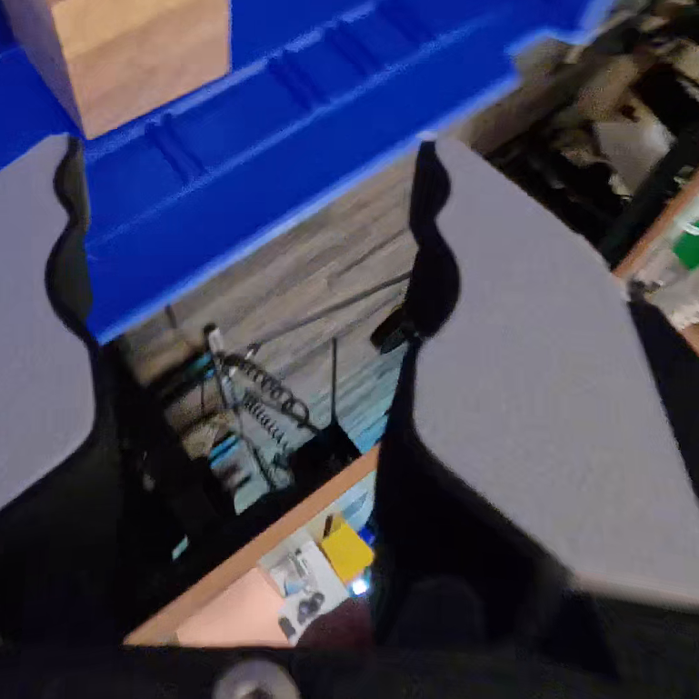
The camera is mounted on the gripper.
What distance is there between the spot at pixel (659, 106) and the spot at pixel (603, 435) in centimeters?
281.5 centimeters
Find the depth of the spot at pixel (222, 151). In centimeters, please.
21.5 centimeters
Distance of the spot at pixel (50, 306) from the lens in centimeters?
8.3 centimeters
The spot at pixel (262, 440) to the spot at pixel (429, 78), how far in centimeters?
330.2 centimeters
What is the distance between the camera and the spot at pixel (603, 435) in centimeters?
8.0 centimeters
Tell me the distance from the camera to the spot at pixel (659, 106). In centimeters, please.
255.8 centimeters
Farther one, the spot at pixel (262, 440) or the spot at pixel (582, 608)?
the spot at pixel (262, 440)
